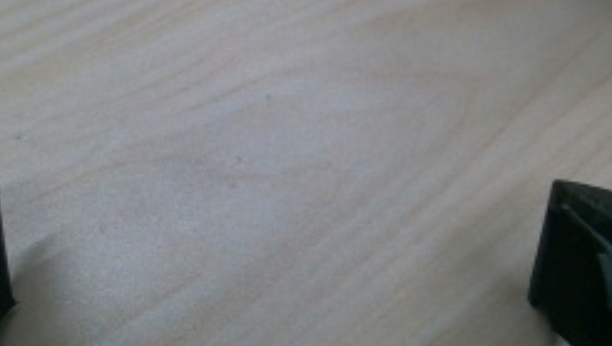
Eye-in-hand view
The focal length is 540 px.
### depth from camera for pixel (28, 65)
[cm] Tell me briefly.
Pixel (28, 65) lies at roughly 11.5 centimetres from the camera.

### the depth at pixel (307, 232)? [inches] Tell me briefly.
Pixel (307, 232) lies at roughly 4.3 inches from the camera.

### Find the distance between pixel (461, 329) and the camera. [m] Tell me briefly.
Along the camera's viewing axis, pixel (461, 329) is 0.107 metres out.

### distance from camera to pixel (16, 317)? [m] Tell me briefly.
Pixel (16, 317) appears at a camera distance of 0.093 metres.

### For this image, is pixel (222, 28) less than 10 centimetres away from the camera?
no

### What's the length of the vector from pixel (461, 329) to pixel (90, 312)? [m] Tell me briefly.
The segment joining pixel (461, 329) and pixel (90, 312) has a length of 0.070 metres.

